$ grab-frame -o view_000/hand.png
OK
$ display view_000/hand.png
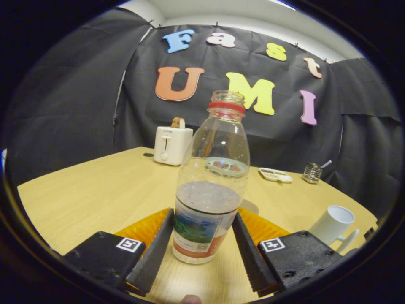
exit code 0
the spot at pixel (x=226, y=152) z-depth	98 mm
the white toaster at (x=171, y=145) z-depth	539 mm
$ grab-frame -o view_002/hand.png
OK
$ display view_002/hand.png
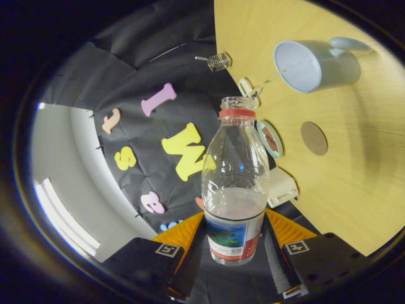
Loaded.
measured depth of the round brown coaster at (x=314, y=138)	245 mm
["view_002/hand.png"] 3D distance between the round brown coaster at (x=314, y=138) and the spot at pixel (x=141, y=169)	1052 mm
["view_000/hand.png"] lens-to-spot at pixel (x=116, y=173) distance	380 mm
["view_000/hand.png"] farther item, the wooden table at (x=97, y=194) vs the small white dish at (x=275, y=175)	the small white dish
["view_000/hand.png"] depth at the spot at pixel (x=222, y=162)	97 mm
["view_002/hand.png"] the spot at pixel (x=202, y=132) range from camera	845 mm
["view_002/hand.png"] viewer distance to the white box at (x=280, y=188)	503 mm
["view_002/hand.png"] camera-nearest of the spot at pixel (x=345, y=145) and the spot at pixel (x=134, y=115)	the spot at pixel (x=345, y=145)
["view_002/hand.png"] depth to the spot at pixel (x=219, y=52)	499 mm
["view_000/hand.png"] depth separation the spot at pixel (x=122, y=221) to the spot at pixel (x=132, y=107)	617 mm
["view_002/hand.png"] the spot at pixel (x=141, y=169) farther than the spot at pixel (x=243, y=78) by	512 mm
